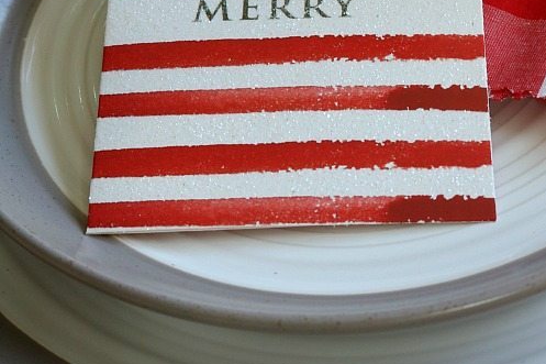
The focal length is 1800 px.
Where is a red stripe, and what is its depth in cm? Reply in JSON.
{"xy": [285, 213], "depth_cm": 45.4}
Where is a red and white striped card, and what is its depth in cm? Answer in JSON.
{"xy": [296, 9], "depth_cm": 49.3}
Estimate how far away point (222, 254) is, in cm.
45.2
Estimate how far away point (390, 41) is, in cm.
48.5
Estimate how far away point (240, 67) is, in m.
0.482
